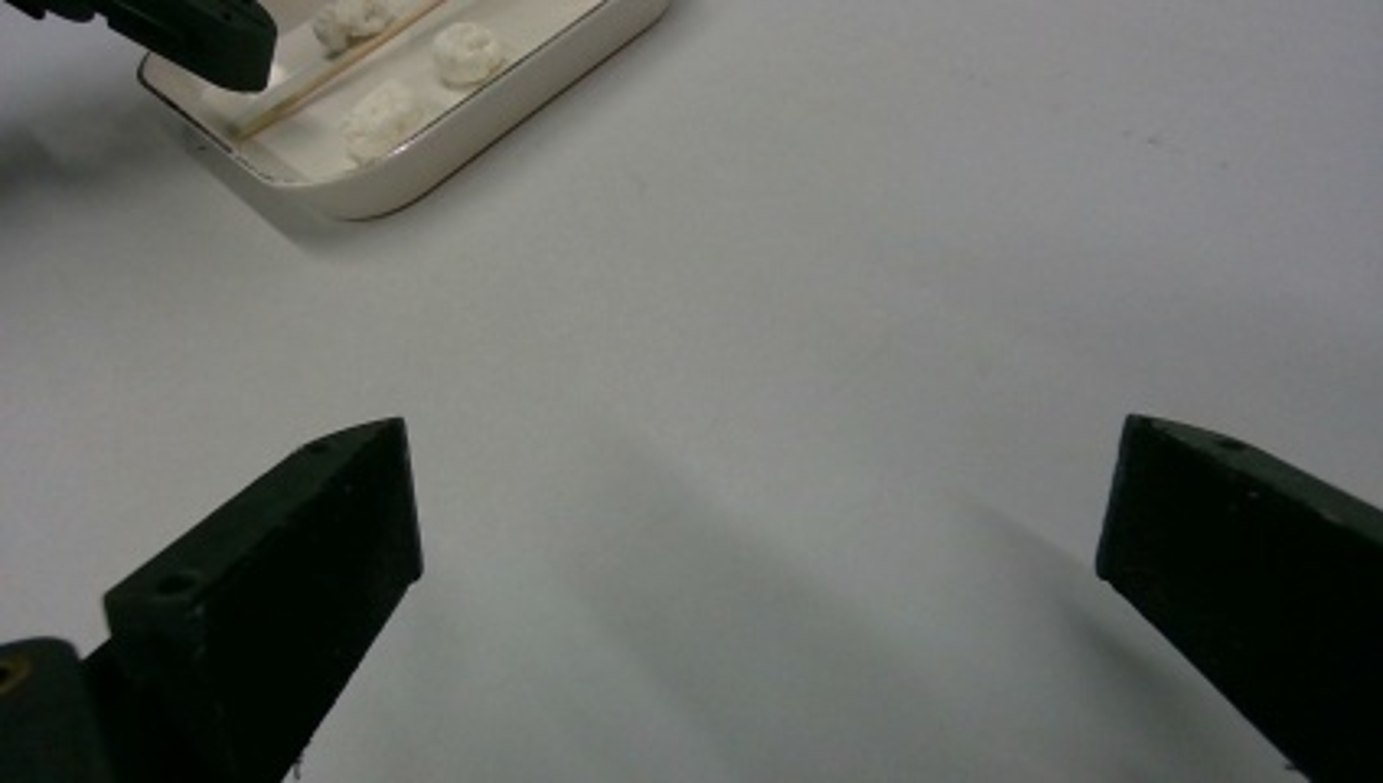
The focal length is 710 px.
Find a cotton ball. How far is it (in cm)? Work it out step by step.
Pixel: (468, 57)
Endpoints: (435, 55), (500, 55)
Span in the image = 500 - 435 = 65 px
Actual span ≈ 1.9 cm
Distance = focal length × actual span / span in the image = 710 × 1.9 / 65 = 20.8 cm
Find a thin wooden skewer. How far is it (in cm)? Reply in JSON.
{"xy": [285, 106], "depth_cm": 23.7}
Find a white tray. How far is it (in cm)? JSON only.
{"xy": [314, 158], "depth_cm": 21.5}
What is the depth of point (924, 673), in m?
0.103
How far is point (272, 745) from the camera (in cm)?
6.1
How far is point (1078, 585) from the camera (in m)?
0.106
